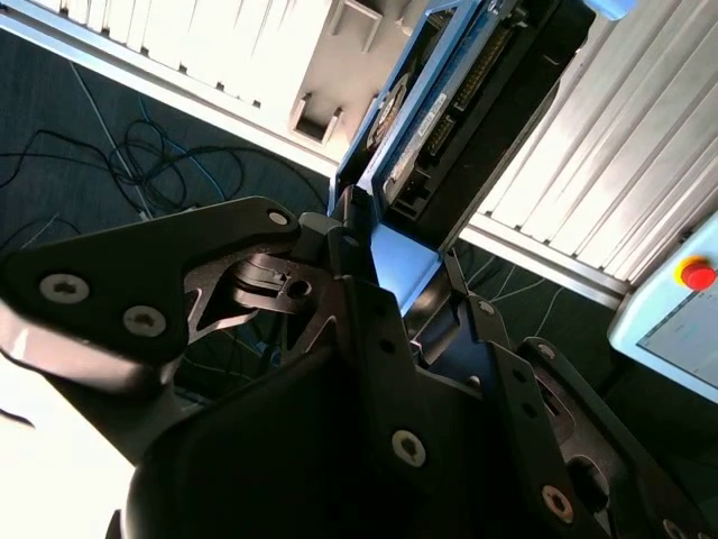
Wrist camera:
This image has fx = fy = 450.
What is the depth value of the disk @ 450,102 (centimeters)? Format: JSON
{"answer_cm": 12.6}
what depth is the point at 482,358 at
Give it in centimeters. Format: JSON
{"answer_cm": 10.3}
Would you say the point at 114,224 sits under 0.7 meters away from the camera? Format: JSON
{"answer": false}
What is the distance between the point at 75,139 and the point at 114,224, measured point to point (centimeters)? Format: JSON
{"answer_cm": 27.3}
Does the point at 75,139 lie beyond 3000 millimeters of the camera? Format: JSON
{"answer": false}
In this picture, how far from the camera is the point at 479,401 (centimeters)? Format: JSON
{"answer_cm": 9.5}
